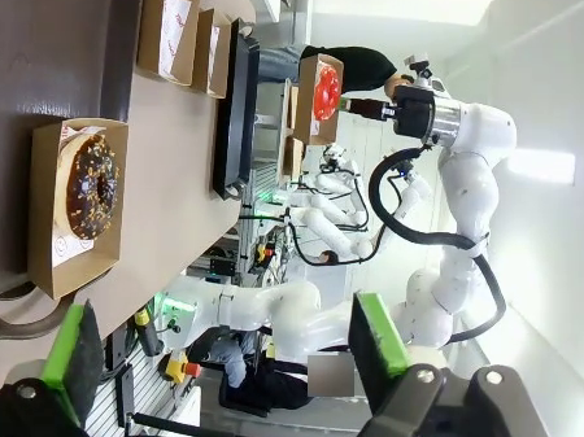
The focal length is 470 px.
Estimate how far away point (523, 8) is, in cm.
318.4
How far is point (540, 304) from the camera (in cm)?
254.6
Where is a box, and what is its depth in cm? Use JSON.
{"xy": [61, 279], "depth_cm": 36.2}
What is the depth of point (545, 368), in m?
2.263
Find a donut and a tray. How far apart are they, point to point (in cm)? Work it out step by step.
Donut: at (87, 166), depth: about 38.7 cm
Tray: at (14, 48), depth: about 31.9 cm
Gap across the image: about 9.8 cm
Depth gap = 38.7 - 31.9 = 6.8 cm
Distance = sqrt(gap across the image^2 + depth gap^2) = sqrt(9.8^2 + 6.8^2) = 11.9 cm
